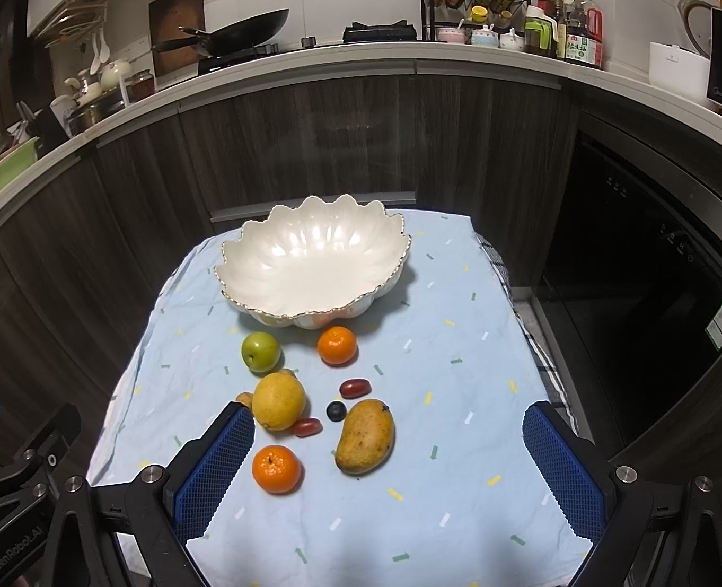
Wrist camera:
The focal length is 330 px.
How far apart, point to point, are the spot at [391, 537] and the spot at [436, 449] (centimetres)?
9.7 cm
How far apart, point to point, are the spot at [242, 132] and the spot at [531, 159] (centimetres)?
72.3 cm
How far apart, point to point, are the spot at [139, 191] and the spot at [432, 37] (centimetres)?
100.1 cm
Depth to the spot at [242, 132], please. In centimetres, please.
69.7 cm
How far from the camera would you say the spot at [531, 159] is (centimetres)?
70.2 cm
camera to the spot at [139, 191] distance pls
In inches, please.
31.1 in
